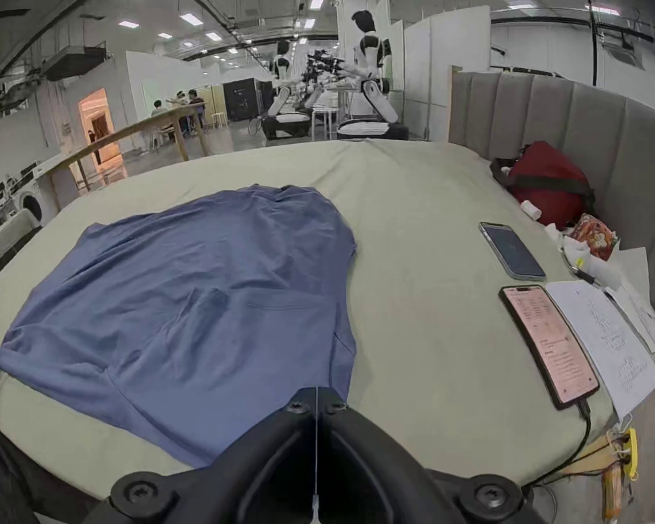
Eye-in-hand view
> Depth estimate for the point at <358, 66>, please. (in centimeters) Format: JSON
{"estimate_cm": 181.9}
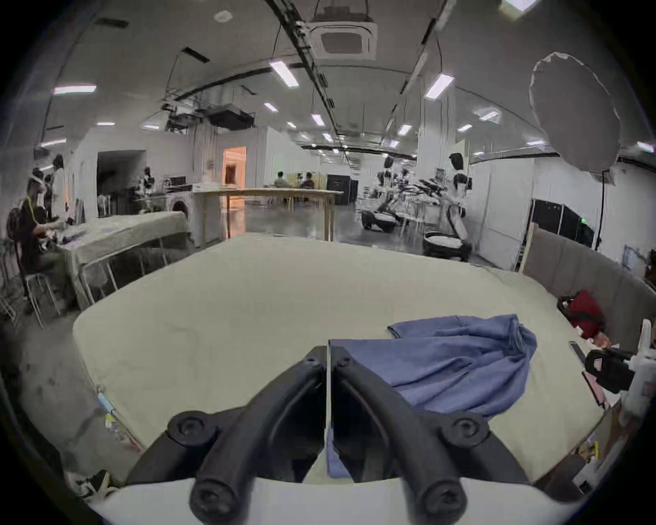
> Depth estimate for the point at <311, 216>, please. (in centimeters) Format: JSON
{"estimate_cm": 534.8}
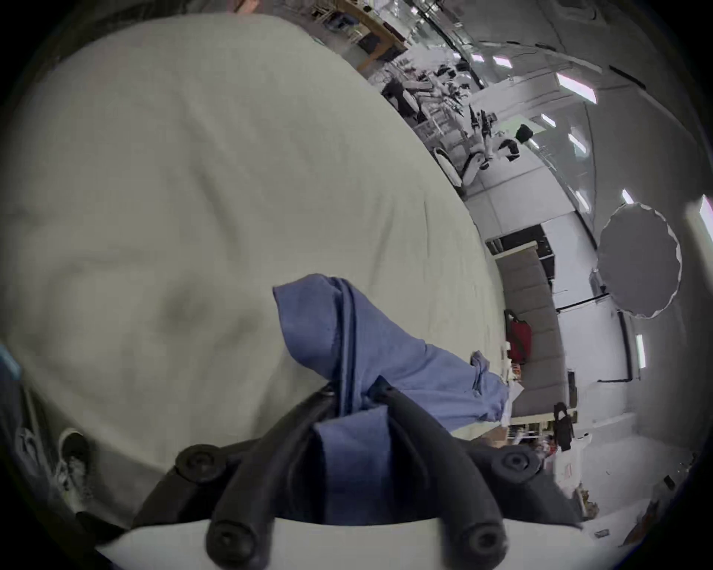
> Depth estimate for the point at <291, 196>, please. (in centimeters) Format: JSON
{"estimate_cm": 20.5}
